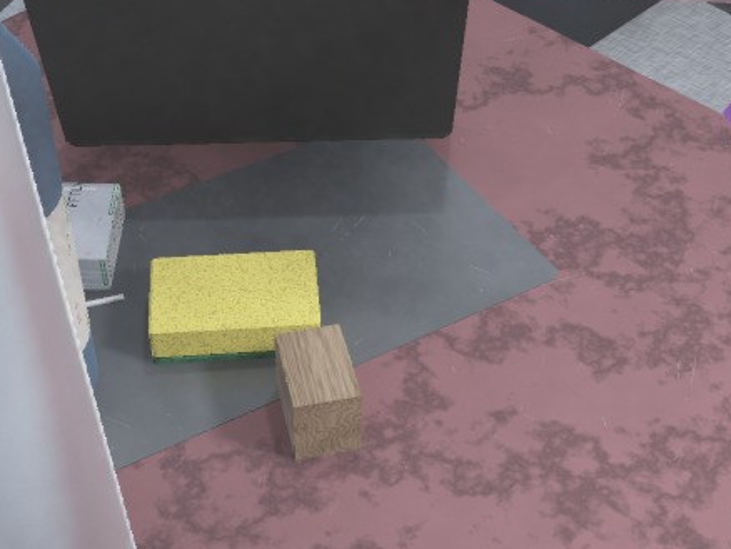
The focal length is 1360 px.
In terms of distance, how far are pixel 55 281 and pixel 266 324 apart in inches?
20.83

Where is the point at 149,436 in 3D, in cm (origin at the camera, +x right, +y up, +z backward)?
(-13.6, -10.2, -85.5)

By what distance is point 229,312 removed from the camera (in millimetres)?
890

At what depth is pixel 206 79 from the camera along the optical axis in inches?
39.55

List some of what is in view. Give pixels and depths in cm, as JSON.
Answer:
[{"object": "block", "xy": [319, 391], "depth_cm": 81.6}, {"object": "sponge", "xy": [229, 304], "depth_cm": 89.6}, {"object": "laptop", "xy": [244, 57], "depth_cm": 98.5}]

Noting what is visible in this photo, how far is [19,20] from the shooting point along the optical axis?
120.4 centimetres

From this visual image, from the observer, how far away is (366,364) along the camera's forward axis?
2.960 ft

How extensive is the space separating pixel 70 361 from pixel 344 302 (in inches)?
22.65

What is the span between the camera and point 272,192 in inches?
40.62

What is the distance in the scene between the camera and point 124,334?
0.92m

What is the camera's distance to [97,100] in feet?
3.35

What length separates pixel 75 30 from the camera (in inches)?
37.47

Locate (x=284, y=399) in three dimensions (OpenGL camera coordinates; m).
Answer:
(-0.051, -0.078, -0.851)
